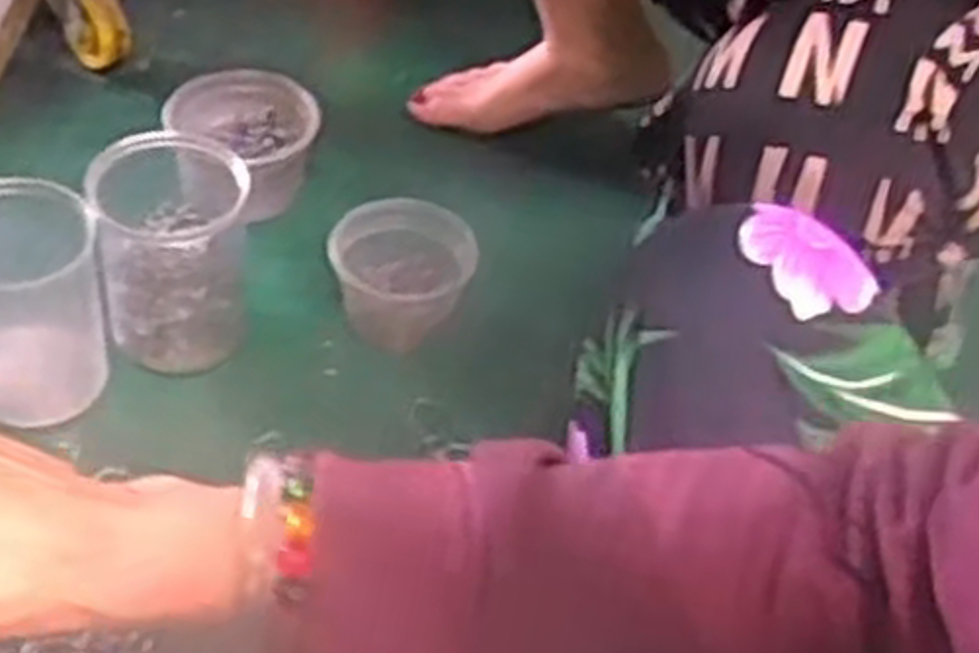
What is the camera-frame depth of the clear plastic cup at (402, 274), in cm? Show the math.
Opposite edges: (402, 197), (402, 352)
True size across the view ≈ 11.4 cm
Size in the image = 352 − 197 = 155 px
Focal length ≈ 1410 px
Distance = focal length × true size / size in the image = 1410 × 11.4 / 155 = 103.7 cm
